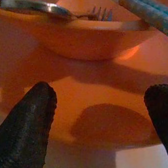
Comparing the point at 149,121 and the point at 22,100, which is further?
the point at 149,121

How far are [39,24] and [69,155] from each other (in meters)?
0.064

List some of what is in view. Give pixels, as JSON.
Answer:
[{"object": "orange plate", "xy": [16, 69]}]

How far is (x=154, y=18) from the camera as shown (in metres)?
0.078

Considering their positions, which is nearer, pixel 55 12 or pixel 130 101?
pixel 55 12

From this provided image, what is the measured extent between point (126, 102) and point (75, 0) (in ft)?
0.395

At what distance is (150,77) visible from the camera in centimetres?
14.2

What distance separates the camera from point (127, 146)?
0.317 ft

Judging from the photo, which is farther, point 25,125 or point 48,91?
point 48,91

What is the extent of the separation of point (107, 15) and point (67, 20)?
0.118 m

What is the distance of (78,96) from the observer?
4.89 inches

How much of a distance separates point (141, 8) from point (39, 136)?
0.223 ft

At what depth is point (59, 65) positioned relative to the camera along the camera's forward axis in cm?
14.6

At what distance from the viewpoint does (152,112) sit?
0.322 ft

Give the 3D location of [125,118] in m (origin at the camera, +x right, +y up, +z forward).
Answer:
(0.023, -0.019, 0.110)

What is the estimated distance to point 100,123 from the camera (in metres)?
0.107

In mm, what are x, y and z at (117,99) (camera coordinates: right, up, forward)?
(21, -9, 123)

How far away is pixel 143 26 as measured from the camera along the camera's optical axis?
8.4 cm
